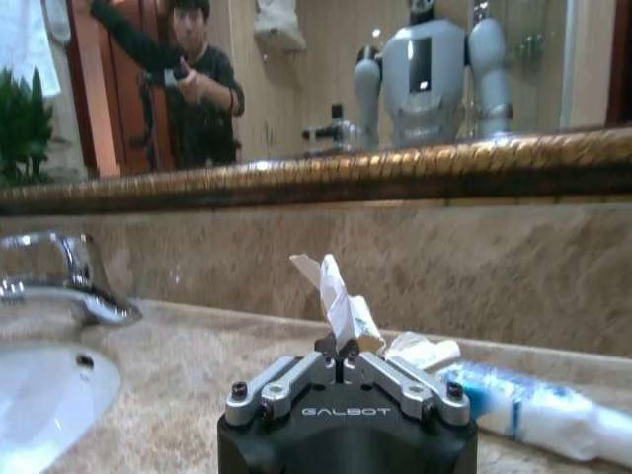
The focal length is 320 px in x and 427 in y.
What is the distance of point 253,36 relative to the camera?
2.282 metres

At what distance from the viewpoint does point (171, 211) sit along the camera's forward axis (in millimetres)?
550

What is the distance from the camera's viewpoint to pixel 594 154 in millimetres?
308

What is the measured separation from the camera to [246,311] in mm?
516

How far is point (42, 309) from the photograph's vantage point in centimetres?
61.5

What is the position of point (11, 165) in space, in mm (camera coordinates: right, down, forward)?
(-976, -186, 1013)

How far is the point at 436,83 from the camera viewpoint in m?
1.088

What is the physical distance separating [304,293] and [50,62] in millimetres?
1509

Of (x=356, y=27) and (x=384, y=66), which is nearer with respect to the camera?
(x=384, y=66)

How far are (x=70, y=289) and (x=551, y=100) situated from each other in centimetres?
276.2

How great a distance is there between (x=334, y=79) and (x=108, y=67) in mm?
1758

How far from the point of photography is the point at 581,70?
153.6 centimetres

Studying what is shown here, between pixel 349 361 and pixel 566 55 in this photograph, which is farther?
pixel 566 55

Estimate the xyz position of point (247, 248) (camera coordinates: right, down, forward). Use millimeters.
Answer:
(-110, 6, 498)

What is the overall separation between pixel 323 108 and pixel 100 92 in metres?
1.698

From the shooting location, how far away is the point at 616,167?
0.307m

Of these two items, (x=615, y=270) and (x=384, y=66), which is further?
(x=384, y=66)

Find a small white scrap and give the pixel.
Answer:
[422, 350]
